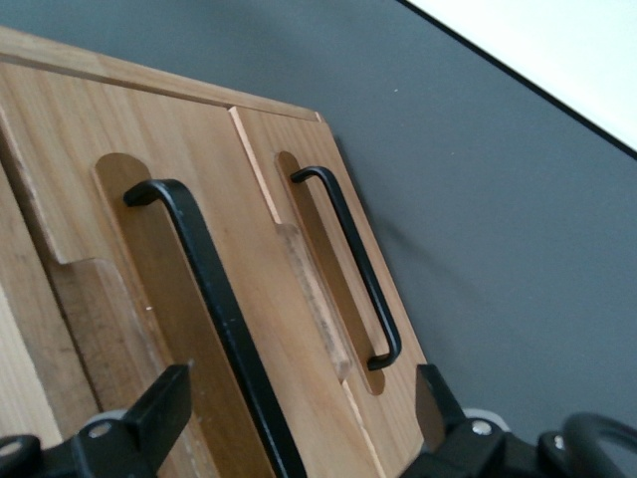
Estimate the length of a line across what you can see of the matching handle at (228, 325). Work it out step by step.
Actual size ≈ 13.6 cm
Edges: (148, 180), (298, 451)
Apparent size = √((298 − 148)² + (451 − 180)²) = 310 px
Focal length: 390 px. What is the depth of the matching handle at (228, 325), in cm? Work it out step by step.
Distance = focal length × actual size ÷ apparent size = 390 × 13.6 ÷ 310 = 17.1 cm
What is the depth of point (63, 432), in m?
0.130
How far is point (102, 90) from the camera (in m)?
0.189
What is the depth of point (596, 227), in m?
0.326
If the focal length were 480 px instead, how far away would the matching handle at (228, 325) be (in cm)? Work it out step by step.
Distance = focal length × actual size ÷ apparent size = 480 × 13.6 ÷ 310 = 21.1 cm
